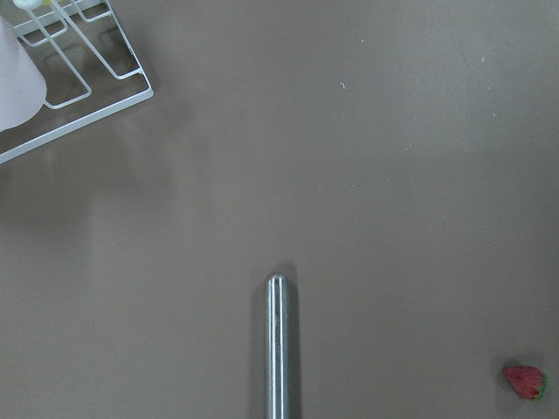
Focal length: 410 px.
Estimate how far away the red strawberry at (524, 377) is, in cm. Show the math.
True size ≈ 2.9 cm
Opposite edges: (524, 366), (524, 398)
Size in pixels = 398 − 366 = 32 px
Distance from the camera = focal length × true size ÷ size in pixels = 410 × 2.9 ÷ 32 = 37.2 cm
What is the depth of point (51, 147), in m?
0.419
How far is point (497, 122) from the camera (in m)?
0.467
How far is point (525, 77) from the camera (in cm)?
48.3
